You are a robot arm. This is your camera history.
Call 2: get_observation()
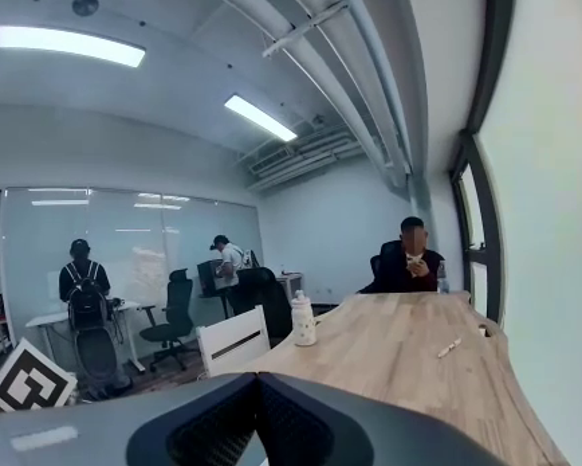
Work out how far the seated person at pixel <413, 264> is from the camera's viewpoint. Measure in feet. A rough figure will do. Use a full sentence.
The camera depth at the seated person at pixel <413, 264> is 4 ft.
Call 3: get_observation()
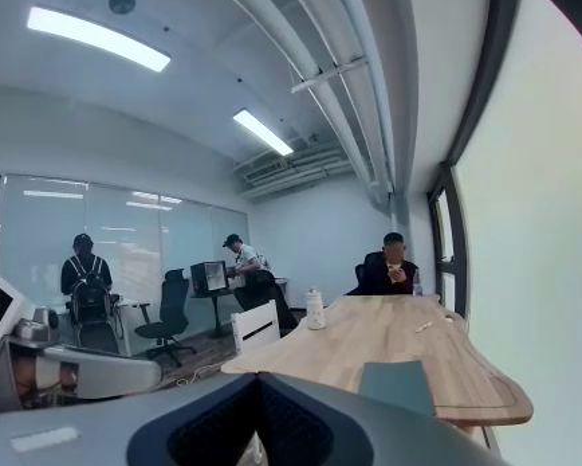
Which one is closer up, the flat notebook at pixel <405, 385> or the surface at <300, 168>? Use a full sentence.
In this photo, of the flat notebook at pixel <405, 385> and the surface at <300, 168>, the one closer to the camera is the flat notebook at pixel <405, 385>.
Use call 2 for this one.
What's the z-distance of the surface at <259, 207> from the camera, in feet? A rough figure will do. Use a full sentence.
The surface at <259, 207> lies at roughly 15 ft from the camera.
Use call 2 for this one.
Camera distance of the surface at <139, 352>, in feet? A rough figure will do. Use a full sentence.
The camera sees the surface at <139, 352> at a depth of 6 ft.
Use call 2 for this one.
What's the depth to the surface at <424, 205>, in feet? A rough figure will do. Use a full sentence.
Measured from the camera, the surface at <424, 205> is 8 ft away.
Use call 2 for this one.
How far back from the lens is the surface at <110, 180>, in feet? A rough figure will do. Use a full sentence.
The estimated depth of the surface at <110, 180> from the camera is 7 ft.
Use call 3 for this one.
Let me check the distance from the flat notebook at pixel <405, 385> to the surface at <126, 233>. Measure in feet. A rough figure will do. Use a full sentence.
Going straight from the flat notebook at pixel <405, 385> to the surface at <126, 233> covers 10 ft.
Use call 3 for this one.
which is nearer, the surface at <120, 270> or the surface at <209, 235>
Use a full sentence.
Between the surface at <120, 270> and the surface at <209, 235>, the one that comes first in depth is the surface at <120, 270>.
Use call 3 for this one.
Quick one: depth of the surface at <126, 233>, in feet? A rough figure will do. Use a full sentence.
Measured from the camera, the surface at <126, 233> is 7 ft away.
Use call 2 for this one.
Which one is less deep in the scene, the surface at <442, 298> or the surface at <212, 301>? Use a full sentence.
Of the surface at <442, 298> and the surface at <212, 301>, the one in front from the camera's view is the surface at <442, 298>.
